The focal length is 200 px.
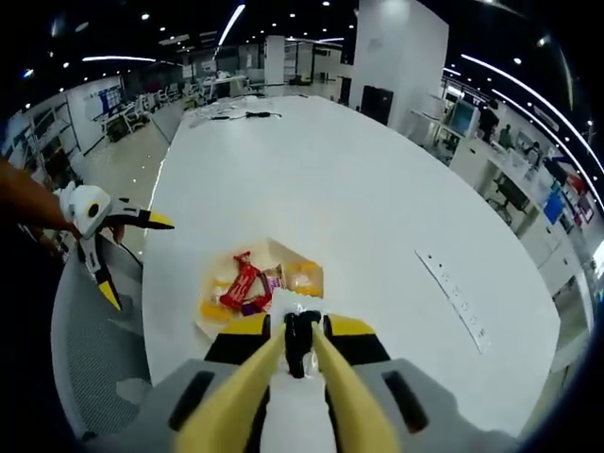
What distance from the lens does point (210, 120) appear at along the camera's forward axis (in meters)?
0.974

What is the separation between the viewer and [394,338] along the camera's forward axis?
268mm

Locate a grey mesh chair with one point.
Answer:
(94, 350)

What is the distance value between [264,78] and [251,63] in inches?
26.63

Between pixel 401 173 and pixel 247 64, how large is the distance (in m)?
6.184

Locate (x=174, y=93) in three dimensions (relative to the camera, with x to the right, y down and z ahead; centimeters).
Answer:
(-385.7, -415.1, 414.4)

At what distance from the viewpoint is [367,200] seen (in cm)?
50.2

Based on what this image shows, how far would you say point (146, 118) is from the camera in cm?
381.5

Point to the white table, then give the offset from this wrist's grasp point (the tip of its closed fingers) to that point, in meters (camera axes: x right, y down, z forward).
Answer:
[359,189], offset (0.156, -0.166, 0.407)

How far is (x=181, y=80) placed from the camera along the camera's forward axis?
155.91 inches

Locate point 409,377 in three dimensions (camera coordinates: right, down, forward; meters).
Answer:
(0.036, 0.049, 0.044)

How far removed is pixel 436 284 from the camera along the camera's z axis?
336 millimetres

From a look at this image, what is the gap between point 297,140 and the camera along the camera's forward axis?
74.7 centimetres

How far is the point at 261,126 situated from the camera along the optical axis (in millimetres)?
857

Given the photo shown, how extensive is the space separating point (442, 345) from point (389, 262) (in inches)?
8.19

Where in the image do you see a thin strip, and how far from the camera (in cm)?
(453, 297), 31.0 cm

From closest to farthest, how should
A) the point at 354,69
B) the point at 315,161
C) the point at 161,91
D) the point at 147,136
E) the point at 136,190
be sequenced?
the point at 315,161 → the point at 136,190 → the point at 354,69 → the point at 147,136 → the point at 161,91

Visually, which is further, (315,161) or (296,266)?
(315,161)

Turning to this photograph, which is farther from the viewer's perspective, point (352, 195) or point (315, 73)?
point (315, 73)

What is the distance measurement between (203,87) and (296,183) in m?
5.686
